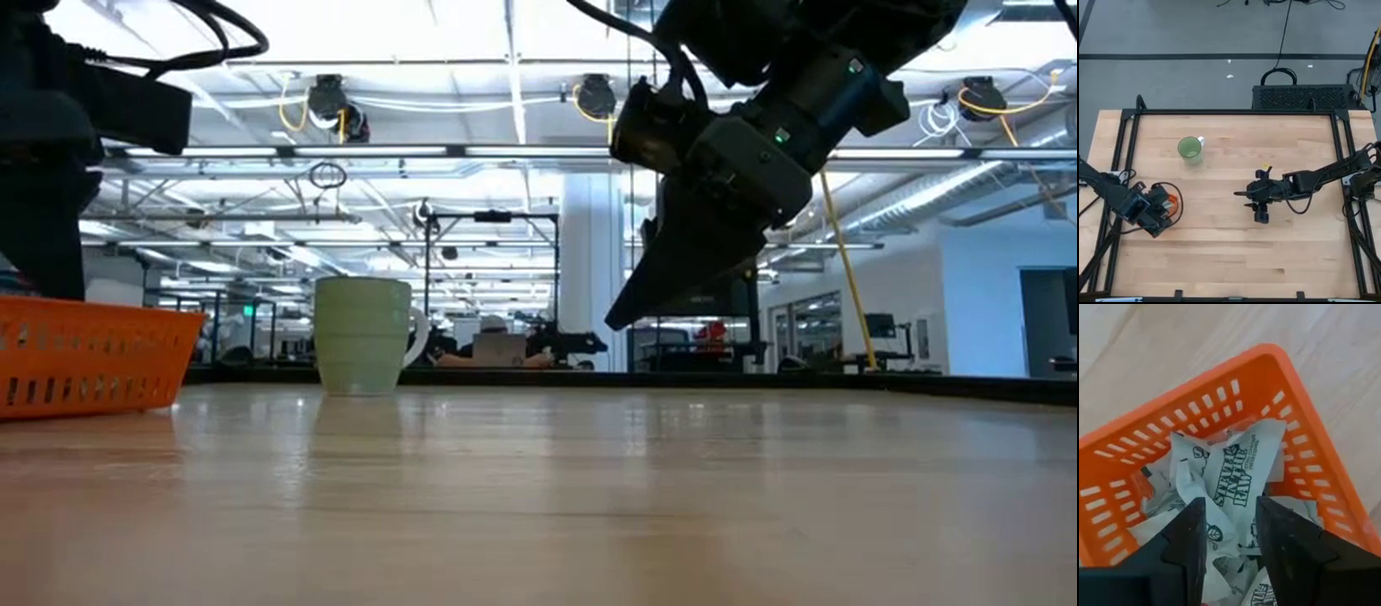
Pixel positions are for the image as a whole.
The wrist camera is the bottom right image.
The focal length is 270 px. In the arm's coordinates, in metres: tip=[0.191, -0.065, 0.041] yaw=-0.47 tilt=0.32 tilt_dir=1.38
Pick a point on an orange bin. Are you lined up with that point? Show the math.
Orange bin: at (1210, 396)
Where the gripper would land: (1228, 495)
Error right in the image: about -0.008 m
Error up in the image: about 0.046 m
Image right, in the arm's axes = (cos(yaw), sin(yaw)) = (cos(-0.47), sin(-0.47)) = (0.892, -0.453)
Image up, in the arm's axes = (-sin(yaw), cos(yaw)) = (0.453, 0.892)
Move = error right * image right + error up * image up = -0.008 * (0.892, -0.453) + 0.046 * (0.453, 0.892) = (0.014, 0.045) m
New position = tip + move = (0.191, -0.065) + (0.014, 0.045) = (0.205, -0.020) m
Length of the move = sqrt(0.014^2 + 0.045^2) = 0.047 m
Lined up (within 0.02 m)? 0.047 >= 0.02, so no
